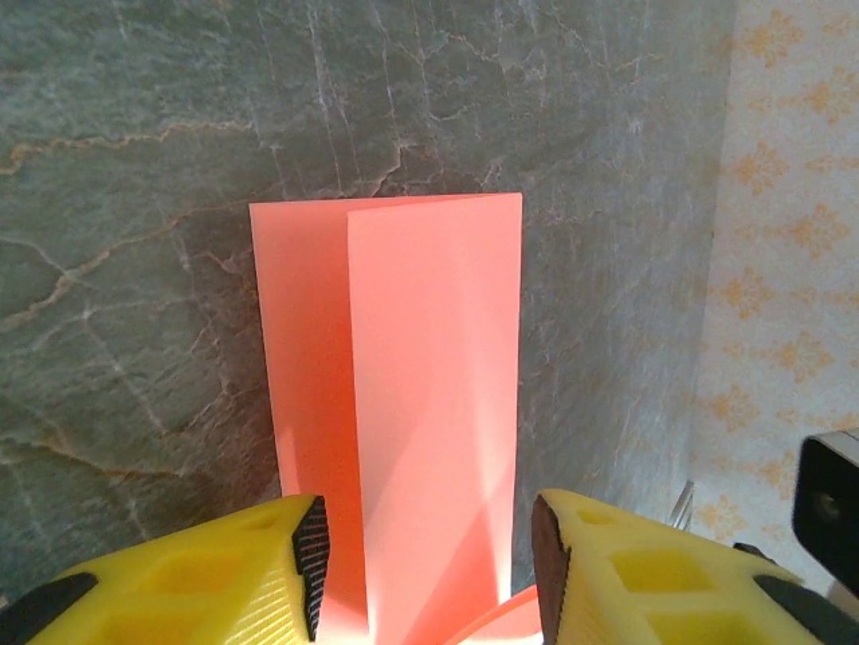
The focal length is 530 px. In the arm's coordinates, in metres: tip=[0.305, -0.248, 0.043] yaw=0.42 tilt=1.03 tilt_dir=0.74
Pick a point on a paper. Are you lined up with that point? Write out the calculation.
Paper: pixel (403, 403)
Spot straight below the gripper: (380, 502)
Offset right in the image ≈ 0.007 m
Offset up in the image ≈ 0.018 m
Image right, in the arm's axes = (cos(yaw), sin(yaw)) = (cos(0.42), sin(0.42)) = (0.913, 0.408)
Image up, in the arm's axes = (-sin(yaw), cos(yaw)) = (-0.408, 0.913)
Move = offset right × image right + offset up × image up = 0.007 × (0.913, 0.408) + 0.018 × (-0.408, 0.913) = (-0.001, 0.019) m
Target = tip + move = (0.305, -0.248) + (-0.001, 0.019) = (0.304, -0.229) m
Length of the move = √((-0.001)² + 0.019²) = 0.019 m
Lined up (within 0.02 m)? 0.019 < 0.02, so yes
